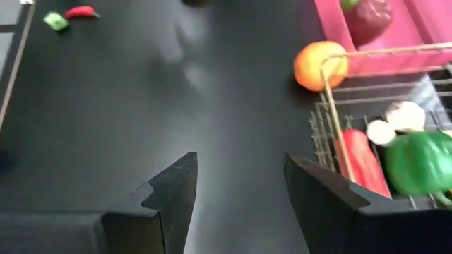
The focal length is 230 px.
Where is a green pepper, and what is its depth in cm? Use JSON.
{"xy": [419, 150], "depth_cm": 27.1}
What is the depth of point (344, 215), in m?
0.064
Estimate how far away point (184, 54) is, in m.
0.399
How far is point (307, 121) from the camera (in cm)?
35.6
